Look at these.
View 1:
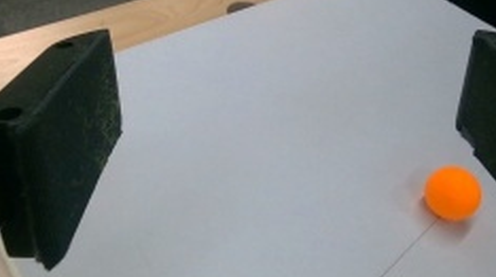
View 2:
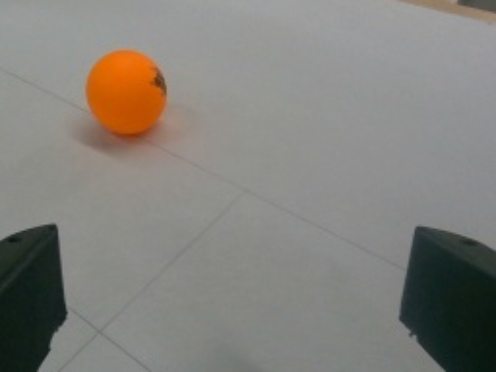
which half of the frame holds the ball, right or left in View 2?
left
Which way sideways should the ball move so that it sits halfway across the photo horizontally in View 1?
left
